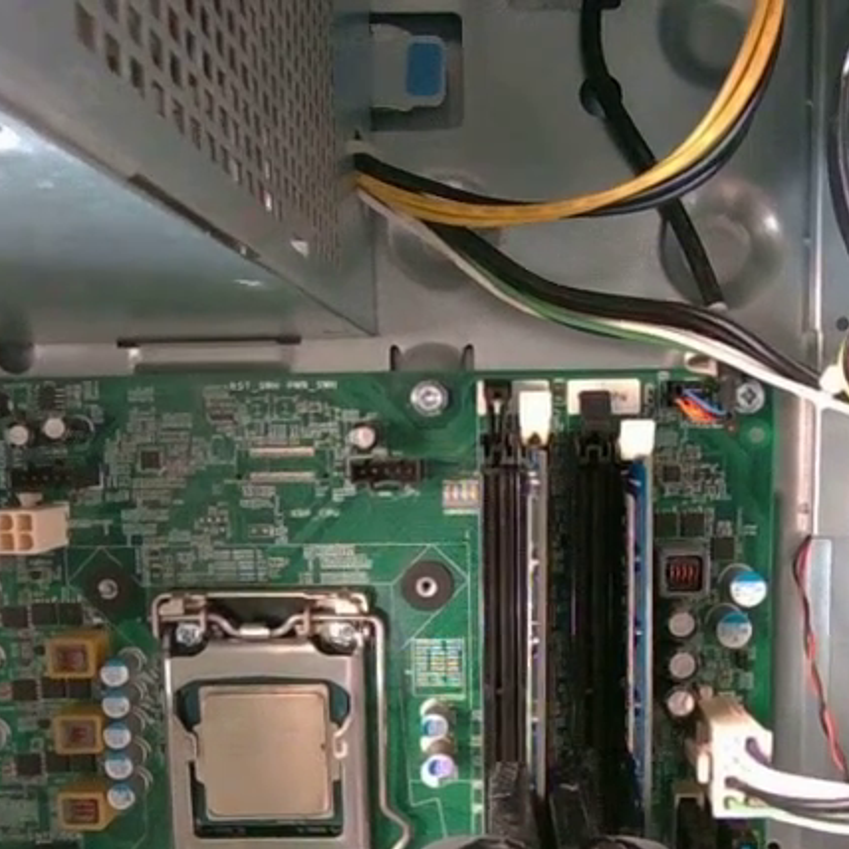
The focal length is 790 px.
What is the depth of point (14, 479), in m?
0.176
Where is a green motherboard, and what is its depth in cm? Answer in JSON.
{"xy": [187, 625], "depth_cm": 18.3}
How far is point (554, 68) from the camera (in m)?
0.184
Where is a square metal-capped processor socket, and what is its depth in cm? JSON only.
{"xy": [284, 719], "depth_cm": 18.1}
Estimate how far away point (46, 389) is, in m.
0.181
